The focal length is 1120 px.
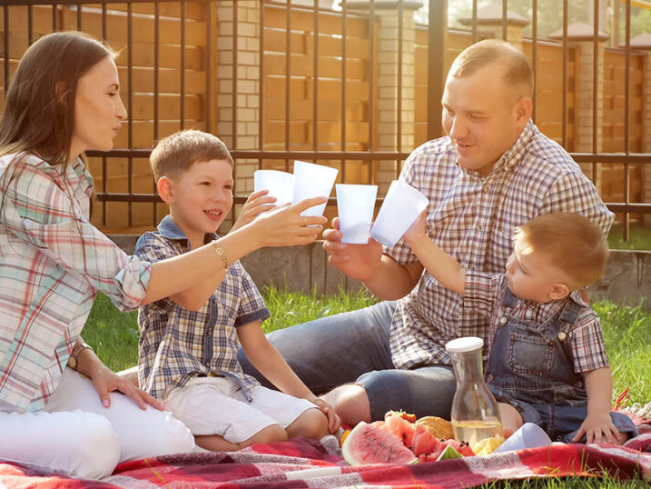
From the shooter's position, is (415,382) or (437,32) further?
(437,32)

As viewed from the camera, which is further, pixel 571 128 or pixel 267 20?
pixel 571 128

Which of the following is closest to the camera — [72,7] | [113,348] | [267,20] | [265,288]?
[113,348]

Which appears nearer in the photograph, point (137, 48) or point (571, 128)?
point (137, 48)

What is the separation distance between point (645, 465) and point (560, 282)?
64cm

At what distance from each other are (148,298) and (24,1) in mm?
4875

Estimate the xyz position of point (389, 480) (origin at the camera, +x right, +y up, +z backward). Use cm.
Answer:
(17, -62, -295)

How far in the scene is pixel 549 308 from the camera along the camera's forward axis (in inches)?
140

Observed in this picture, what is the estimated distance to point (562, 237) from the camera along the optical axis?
11.1 ft

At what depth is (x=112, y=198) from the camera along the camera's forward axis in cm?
727

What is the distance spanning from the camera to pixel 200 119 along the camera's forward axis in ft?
33.7

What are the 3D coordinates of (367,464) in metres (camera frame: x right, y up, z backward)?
(0.11, -0.60, -3.08)

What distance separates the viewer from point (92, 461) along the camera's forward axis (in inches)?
119

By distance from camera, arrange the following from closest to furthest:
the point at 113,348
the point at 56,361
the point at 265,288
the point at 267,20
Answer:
the point at 56,361, the point at 113,348, the point at 265,288, the point at 267,20

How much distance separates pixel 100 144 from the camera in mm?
3306

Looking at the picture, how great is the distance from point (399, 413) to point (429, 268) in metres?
0.47

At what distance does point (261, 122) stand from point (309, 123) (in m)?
4.29

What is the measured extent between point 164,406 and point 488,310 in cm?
110

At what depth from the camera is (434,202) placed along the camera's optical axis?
397 cm

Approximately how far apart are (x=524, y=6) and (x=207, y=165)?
195 feet

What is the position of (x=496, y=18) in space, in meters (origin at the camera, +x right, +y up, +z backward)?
(2.12, 2.80, -14.00)

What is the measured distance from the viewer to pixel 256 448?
3372 millimetres

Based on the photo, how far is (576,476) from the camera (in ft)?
9.65
